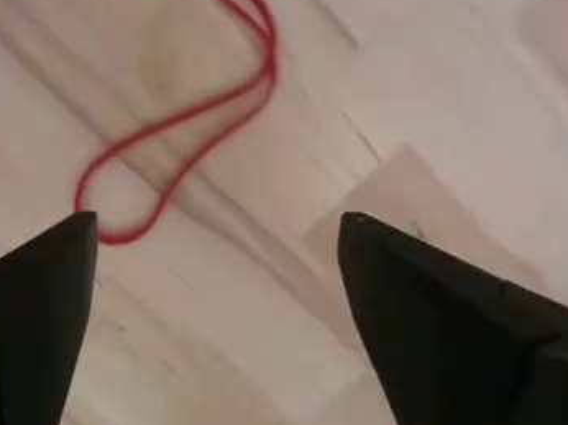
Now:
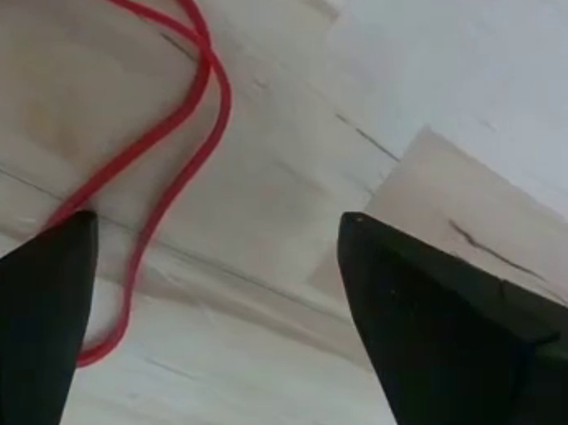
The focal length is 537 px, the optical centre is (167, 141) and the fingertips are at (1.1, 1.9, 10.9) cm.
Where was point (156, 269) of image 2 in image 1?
[189, 190]
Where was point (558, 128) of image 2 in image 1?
[501, 169]
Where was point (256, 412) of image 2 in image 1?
[237, 334]
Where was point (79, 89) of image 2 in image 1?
[182, 54]
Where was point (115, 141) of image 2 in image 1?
[194, 95]
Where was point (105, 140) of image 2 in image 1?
[188, 92]
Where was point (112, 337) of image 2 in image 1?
[143, 228]
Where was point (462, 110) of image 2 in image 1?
[432, 137]
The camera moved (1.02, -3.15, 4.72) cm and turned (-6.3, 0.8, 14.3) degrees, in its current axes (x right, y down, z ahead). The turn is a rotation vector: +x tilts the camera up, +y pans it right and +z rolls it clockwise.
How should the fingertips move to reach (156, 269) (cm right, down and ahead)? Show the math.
Match in image 1: (189, 190)
Lens distortion: small
Without the rotation = (189, 190) rotated by (6.3, -0.8, -14.3) degrees = (186, 125)
Shift in y = 125 - 269 = -144 px
Pixels from centre = 125 - 141 = -16 px
Depth = (focal length * move down - pixels from centre * move ahead) / shift = (537 * (-3.15) - (-16) * 4.72) / (-144) = (-1691.55 - (-75.52)) / (-144) = -1616.03 / (-144) = 11.2 cm
Right of the camera = (x - centre x) * depth / focal length = (156 - 167) * 11.2 / 537 = -0.2 cm
Down from the camera = (y - centre y) * depth / focal length = (269 - 141) * 11.2 / 537 = 2.7 cm
Offset = (right, down, depth) - fingertips = (-0.2, 2.7, 11.2) - (1.1, 1.9, 10.9) = (-1.3, 0.8, 0.3) cm
Is that point where the fingertips would close? yes
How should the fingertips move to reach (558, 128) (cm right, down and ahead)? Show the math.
Match in image 1: (501, 169)
Lens distortion: small
Without the rotation = (501, 169) rotated by (6.3, -0.8, -14.3) degrees = (483, 28)
Shift in y = 28 - 128 = -100 px
Pixels from centre = 28 - 141 = -113 px
Depth = (focal length * move down - pixels from centre * move ahead) / shift = (537 * (-3.15) - (-113) * 4.72) / (-100) = (-1691.55 - (-533.36)) / (-100) = -1158.19 / (-100) = 11.6 cm
Right of the camera = (x - centre x) * depth / focal length = (558 - 167) * 11.6 / 537 = 8.4 cm
Down from the camera = (y - centre y) * depth / focal length = (128 - 141) * 11.6 / 537 = -0.3 cm
Offset = (right, down, depth) - fingertips = (8.4, -0.3, 11.6) - (1.1, 1.9, 10.9) = (7.3, -2.2, 0.7) cm
Is that point where the fingertips would close? no
